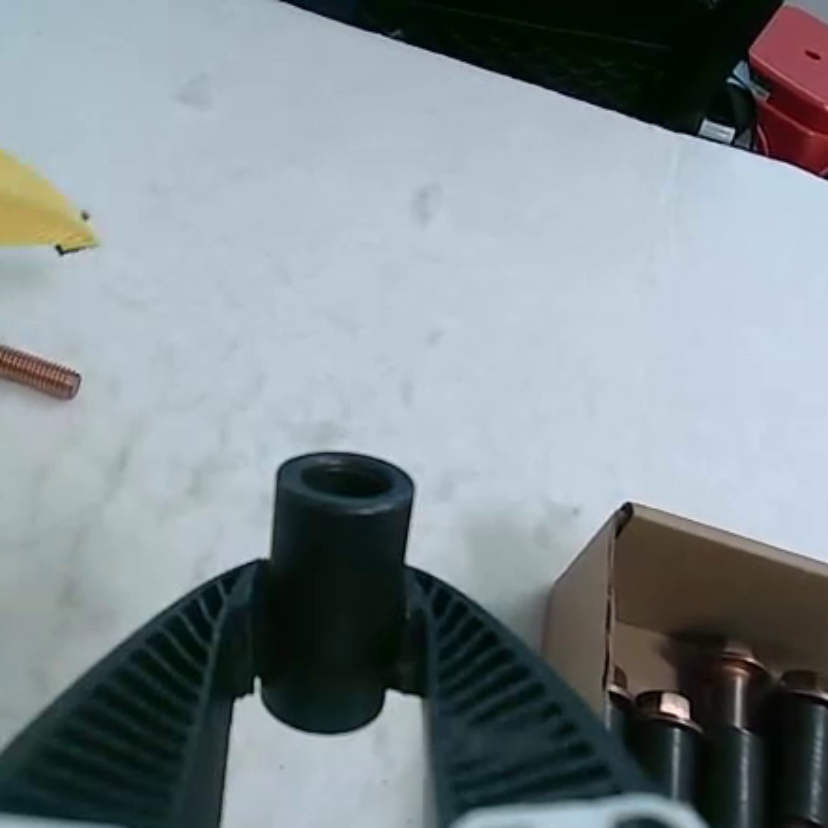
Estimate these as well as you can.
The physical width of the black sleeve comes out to 21 millimetres.
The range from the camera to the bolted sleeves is 227 millimetres.
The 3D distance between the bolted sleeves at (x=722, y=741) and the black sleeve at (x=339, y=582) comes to 156 millimetres.
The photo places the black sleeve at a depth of 122 millimetres.
